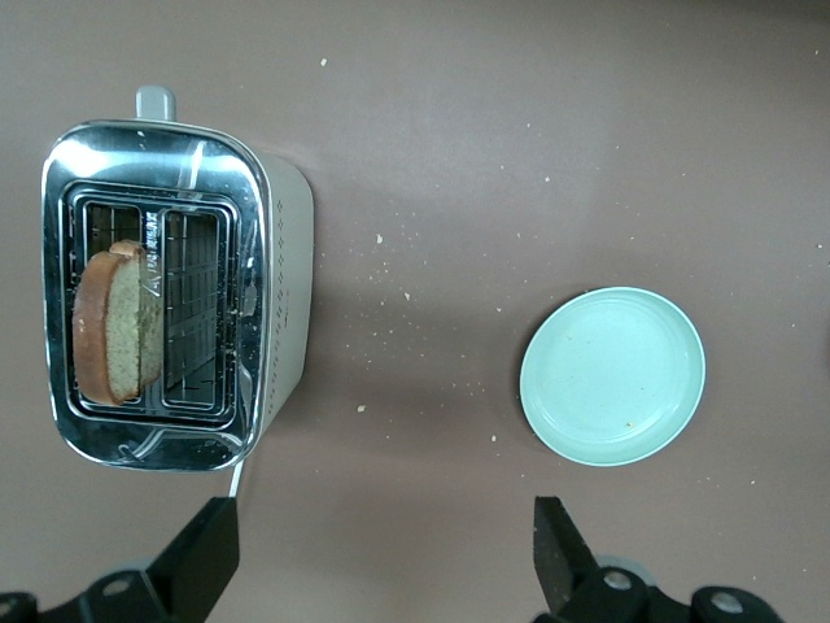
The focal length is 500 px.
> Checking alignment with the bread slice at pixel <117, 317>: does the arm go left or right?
It's left for the bread slice at pixel <117, 317>.
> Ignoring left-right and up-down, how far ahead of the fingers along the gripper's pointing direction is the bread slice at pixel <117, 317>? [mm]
151 mm more.
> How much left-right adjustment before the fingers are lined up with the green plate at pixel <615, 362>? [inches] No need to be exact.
From here, 9 in to the right.
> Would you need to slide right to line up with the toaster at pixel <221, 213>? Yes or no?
no
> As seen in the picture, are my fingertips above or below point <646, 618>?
The fingertips appear above point <646, 618> in the picture.
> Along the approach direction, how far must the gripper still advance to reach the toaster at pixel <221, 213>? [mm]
The toaster at pixel <221, 213>: 179 mm.
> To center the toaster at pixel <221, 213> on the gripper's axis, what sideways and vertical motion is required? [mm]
Move 122 mm to the left and 116 mm up.
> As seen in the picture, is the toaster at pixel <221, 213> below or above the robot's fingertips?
In the picture, the toaster at pixel <221, 213> is above the robot's fingertips.
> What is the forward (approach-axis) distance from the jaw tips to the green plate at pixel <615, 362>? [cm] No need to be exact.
Still 38 cm.
